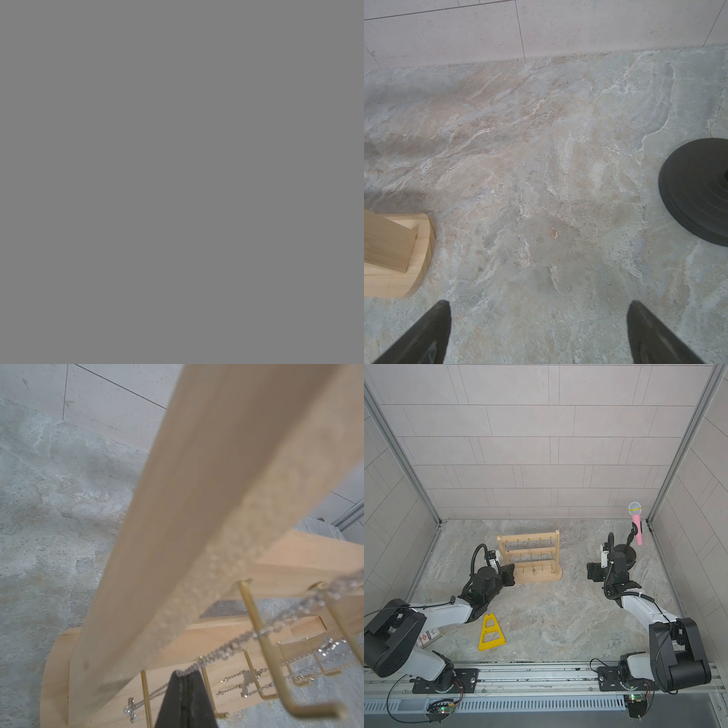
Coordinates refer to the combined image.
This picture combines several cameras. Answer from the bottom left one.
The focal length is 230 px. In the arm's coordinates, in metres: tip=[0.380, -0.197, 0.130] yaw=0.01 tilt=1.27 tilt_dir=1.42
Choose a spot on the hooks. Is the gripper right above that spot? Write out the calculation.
Hooks: at (277, 673)
Spot straight below the gripper: (116, 724)
Offset right in the image ≈ -0.003 m
Offset up in the image ≈ -0.012 m (measured parallel to the ground, though from here the point appears above the landing spot)
Image right, in the arm's axes = (cos(yaw), sin(yaw)) = (cos(0.01), sin(0.01)) = (1.000, 0.010)
Image up, in the arm's axes = (-sin(yaw), cos(yaw)) = (-0.010, 1.000)
Move = offset right · image right + offset up · image up = -0.003 · (1.000, 0.010) + (-0.012) · (-0.010, 1.000) = (-0.003, -0.012) m
Target = tip + move = (0.380, -0.197) + (-0.003, -0.012) = (0.377, -0.209) m
Distance to move = √((-0.003)² + (-0.012)²) = 0.012 m
Lined up (within 0.02 m)? 0.012 < 0.02, so yes
